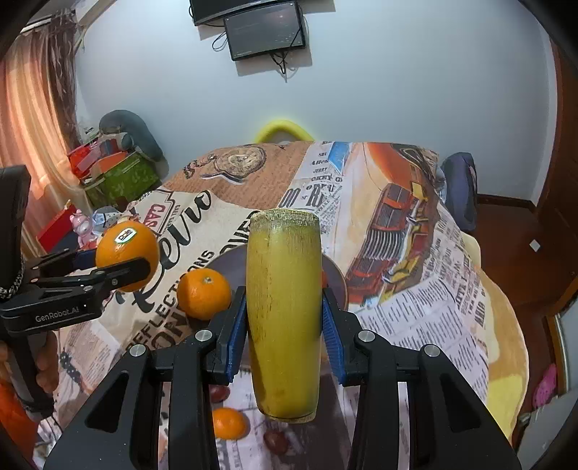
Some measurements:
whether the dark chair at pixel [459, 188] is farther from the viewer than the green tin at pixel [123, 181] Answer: No.
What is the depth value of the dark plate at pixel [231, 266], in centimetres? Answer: ~30.6 centimetres.
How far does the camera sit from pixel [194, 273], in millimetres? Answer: ~239 millimetres.
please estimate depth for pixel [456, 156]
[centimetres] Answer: ~90.4 centimetres.
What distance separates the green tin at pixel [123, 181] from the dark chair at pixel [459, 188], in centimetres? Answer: ~203.2 centimetres.
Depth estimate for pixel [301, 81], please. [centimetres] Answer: ~96.4 centimetres.
